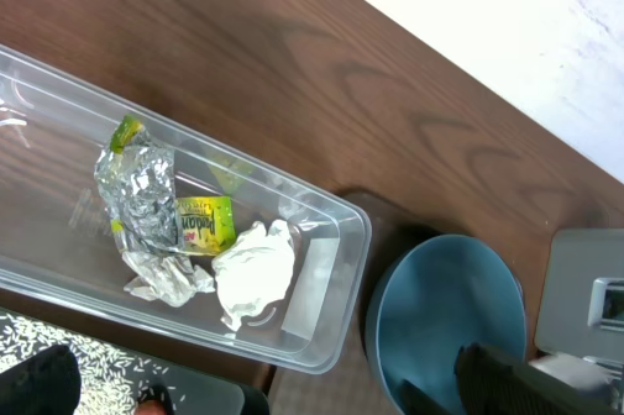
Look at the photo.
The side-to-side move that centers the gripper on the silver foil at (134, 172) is 8.9 cm to the left.
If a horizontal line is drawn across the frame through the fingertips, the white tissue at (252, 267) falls above it.
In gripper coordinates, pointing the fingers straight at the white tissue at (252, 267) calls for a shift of 1.1 cm to the left and 11.7 cm down.
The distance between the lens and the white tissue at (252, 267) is 35.2 cm.
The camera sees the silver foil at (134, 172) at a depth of 27.3 cm.
